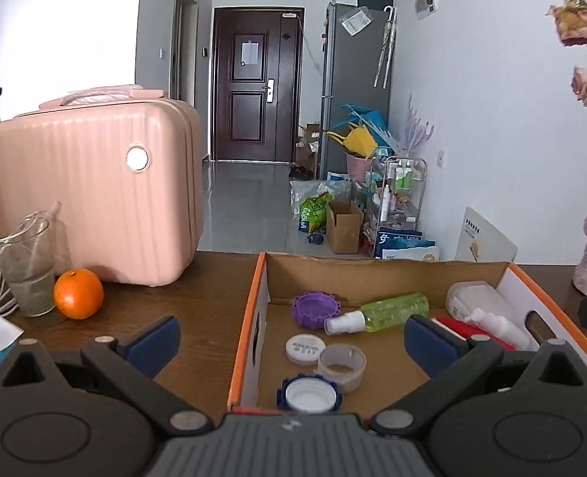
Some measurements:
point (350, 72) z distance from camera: 2.7 metres
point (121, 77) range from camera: 2.2 metres
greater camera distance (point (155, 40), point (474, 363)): Point (155, 40)
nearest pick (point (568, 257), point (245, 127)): Point (568, 257)
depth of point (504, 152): 1.1 metres
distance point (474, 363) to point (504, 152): 1.3 metres
